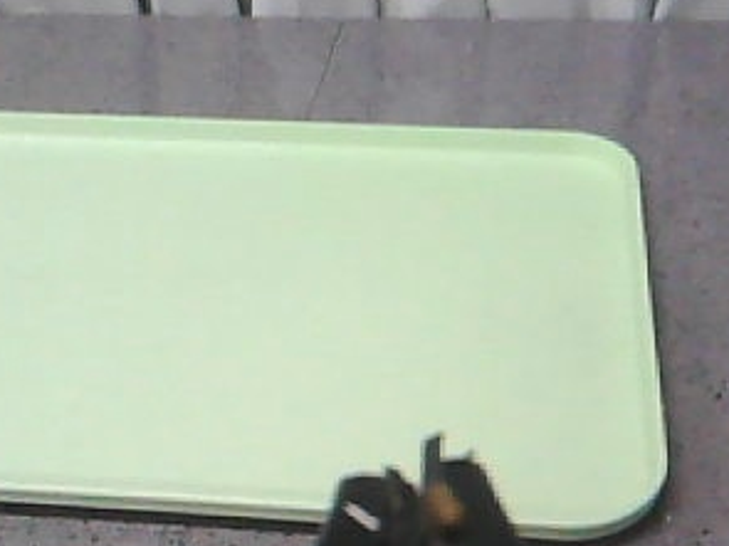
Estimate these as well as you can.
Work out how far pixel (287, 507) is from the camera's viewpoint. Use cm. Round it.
40 cm
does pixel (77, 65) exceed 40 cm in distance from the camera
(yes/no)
Yes
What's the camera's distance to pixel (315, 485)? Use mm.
414 mm
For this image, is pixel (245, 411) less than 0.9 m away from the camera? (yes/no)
Yes
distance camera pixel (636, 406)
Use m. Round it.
0.44 m
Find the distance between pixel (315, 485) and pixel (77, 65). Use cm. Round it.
39 cm
